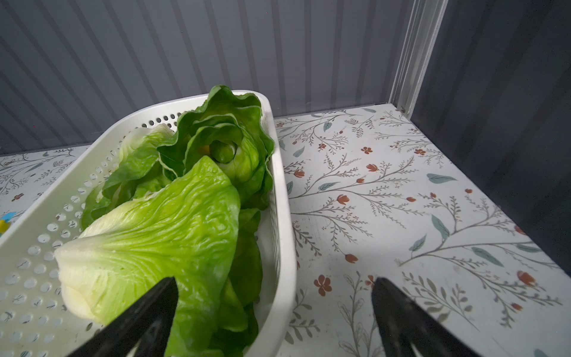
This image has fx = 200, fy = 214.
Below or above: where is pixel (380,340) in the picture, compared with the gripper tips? Below.
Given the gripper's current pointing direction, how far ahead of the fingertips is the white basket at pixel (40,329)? 3.3 centimeters.
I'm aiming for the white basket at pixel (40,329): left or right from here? Left.
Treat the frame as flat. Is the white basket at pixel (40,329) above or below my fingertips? Below.
